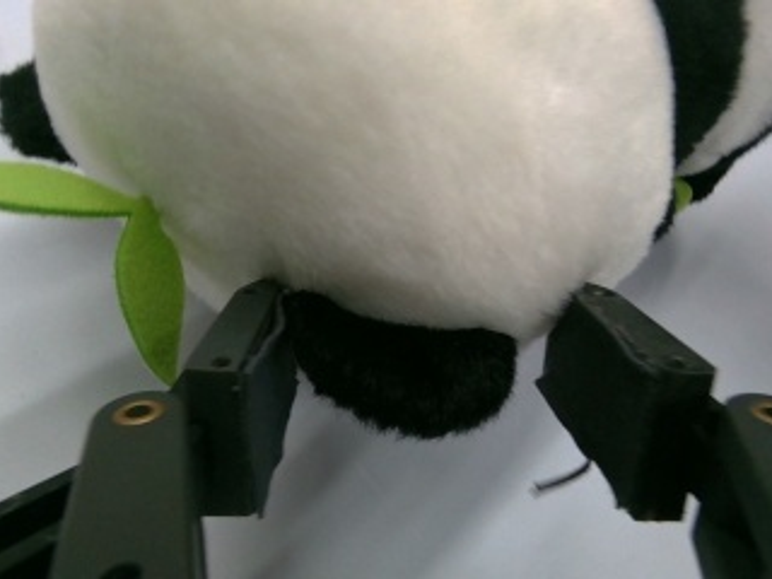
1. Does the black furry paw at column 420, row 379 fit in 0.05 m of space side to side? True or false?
true
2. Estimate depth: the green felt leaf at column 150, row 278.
Somewhere near 0.095 m.
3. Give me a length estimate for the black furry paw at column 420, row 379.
About 0.040 m.
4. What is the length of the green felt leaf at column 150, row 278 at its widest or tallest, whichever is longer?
Maybe 0.032 m.
